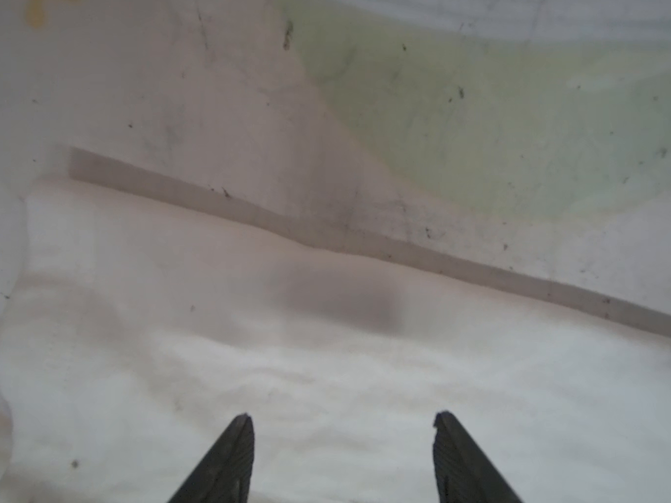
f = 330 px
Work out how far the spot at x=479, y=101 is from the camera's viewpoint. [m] 0.109 meters.
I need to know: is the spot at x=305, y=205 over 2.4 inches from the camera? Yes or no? Yes.
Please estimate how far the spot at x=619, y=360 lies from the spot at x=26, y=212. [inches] 8.7 inches.
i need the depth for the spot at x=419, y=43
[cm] 10.6 centimeters.
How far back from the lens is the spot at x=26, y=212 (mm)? 120 millimeters.
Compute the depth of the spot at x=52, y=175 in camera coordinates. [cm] 11.7 centimeters.
